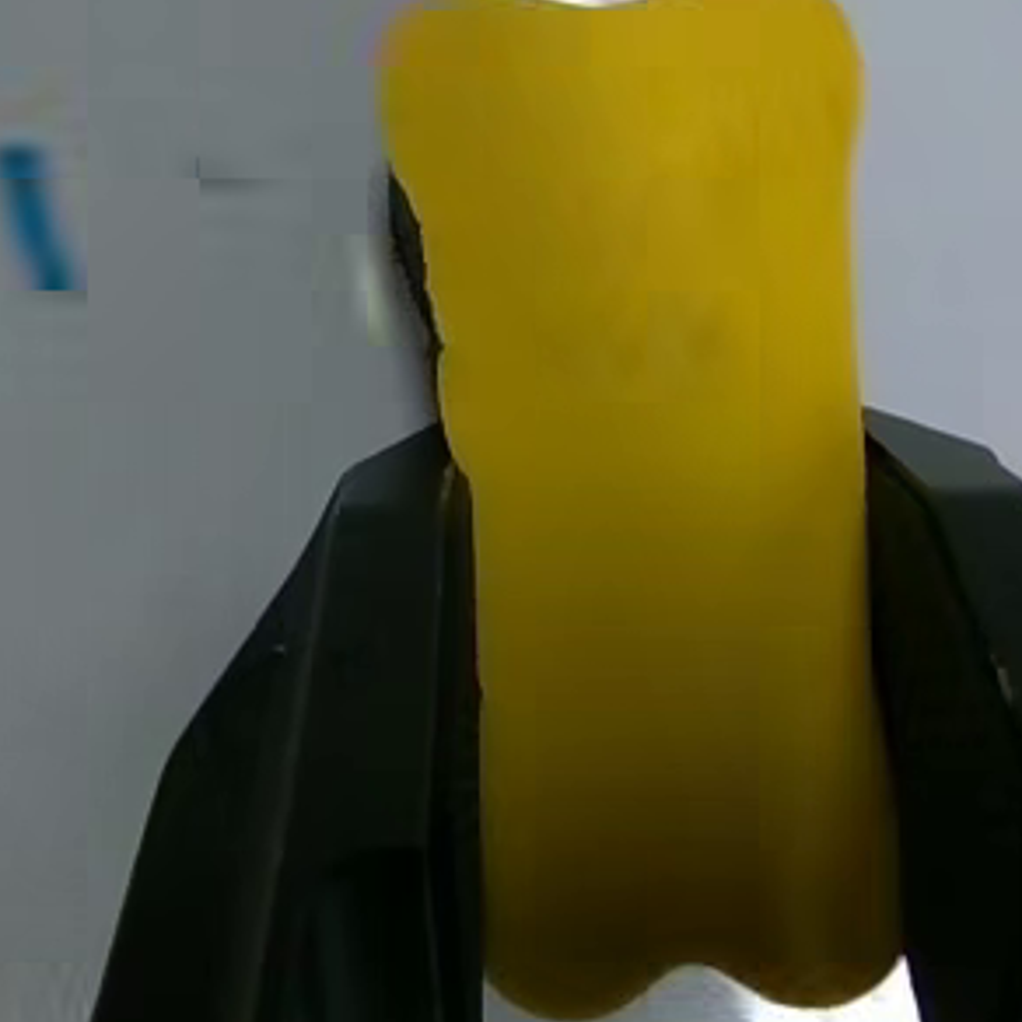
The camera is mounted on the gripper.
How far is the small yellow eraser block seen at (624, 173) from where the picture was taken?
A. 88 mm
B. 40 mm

A. 88 mm

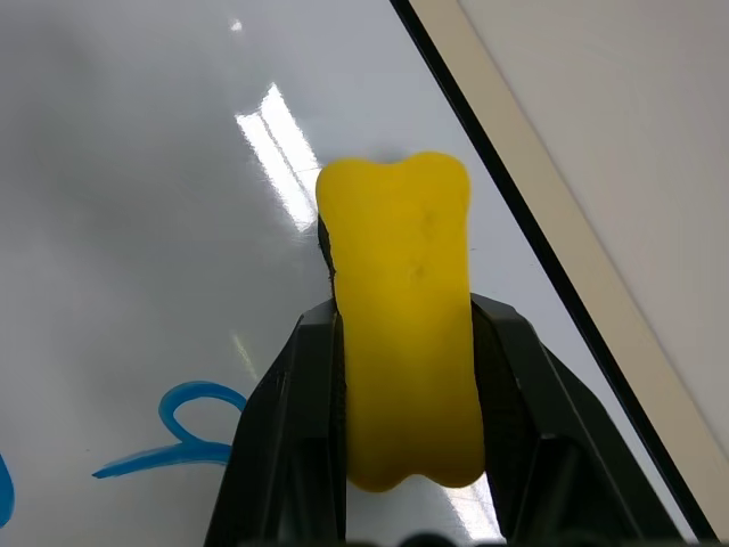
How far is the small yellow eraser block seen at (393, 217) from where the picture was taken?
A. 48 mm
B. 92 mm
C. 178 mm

B. 92 mm

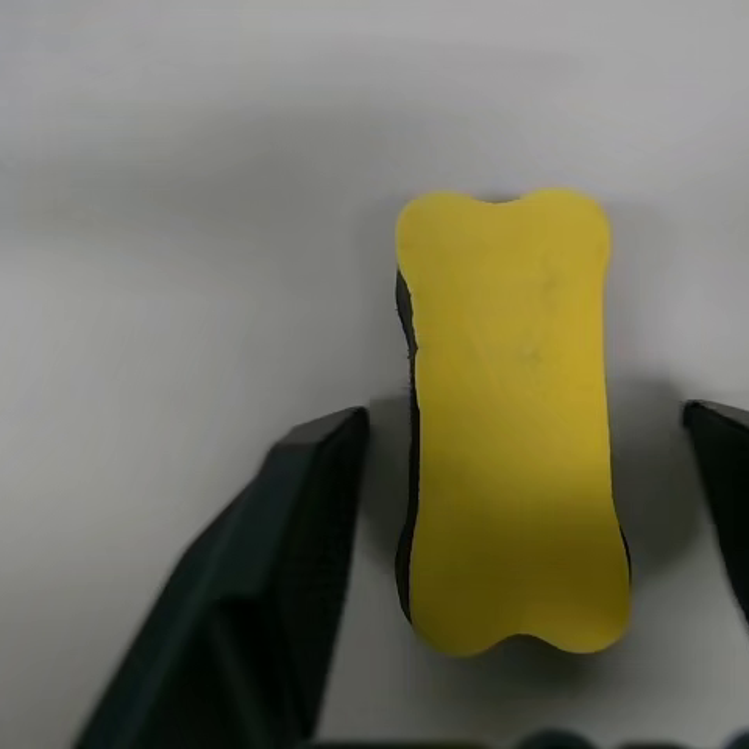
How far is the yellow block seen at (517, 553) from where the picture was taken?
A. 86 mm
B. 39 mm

A. 86 mm

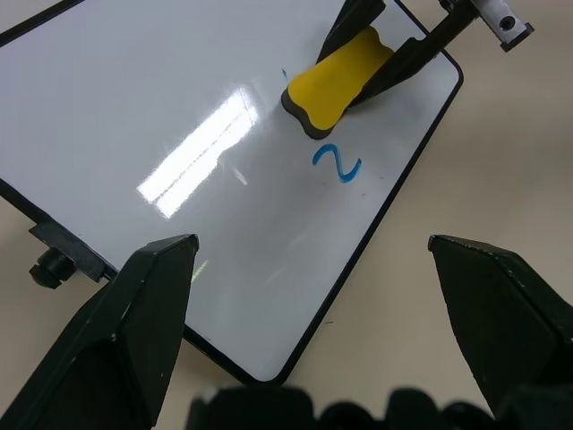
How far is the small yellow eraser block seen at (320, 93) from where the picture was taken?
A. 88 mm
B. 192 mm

B. 192 mm

